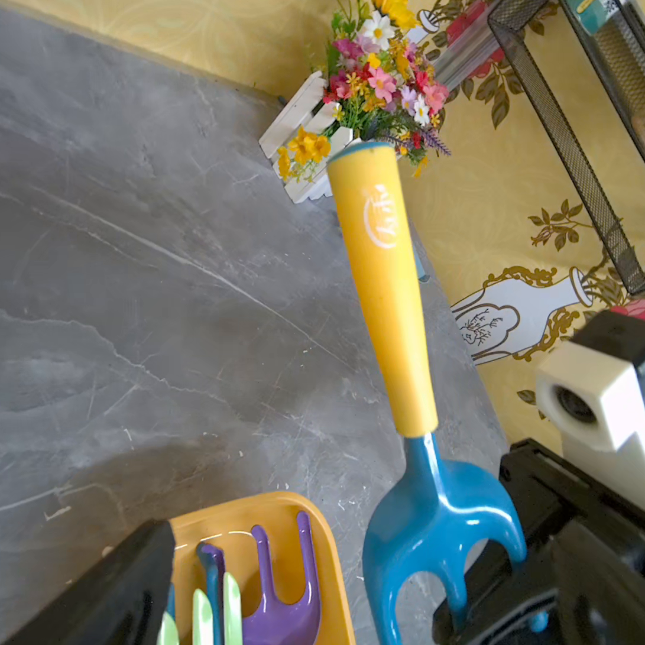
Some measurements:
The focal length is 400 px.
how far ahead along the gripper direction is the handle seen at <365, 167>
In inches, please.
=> Around 2.8 inches to go.
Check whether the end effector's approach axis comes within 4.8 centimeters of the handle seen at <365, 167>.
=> no
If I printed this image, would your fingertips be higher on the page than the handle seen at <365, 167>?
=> No.
